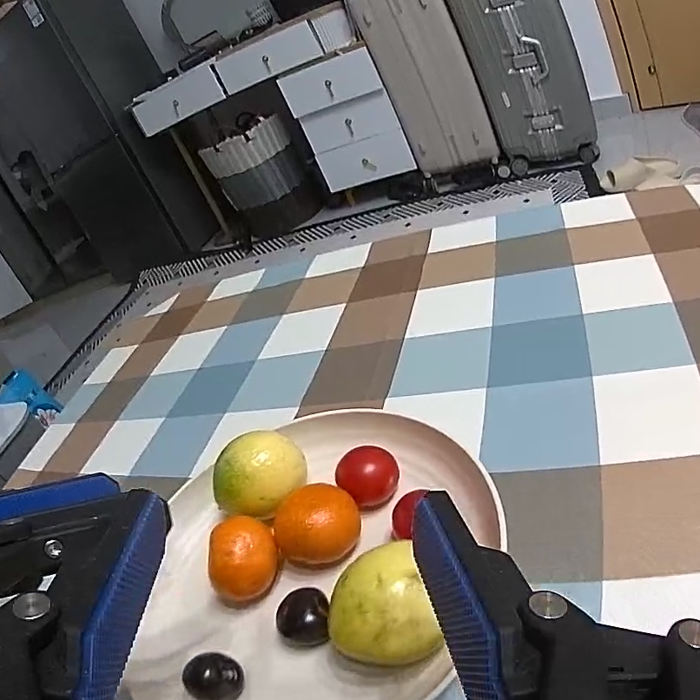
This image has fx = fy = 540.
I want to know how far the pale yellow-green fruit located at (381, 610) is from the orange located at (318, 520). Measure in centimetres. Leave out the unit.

6.7

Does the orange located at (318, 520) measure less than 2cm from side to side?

No.

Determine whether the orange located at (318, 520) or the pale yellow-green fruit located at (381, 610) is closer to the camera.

pale yellow-green fruit

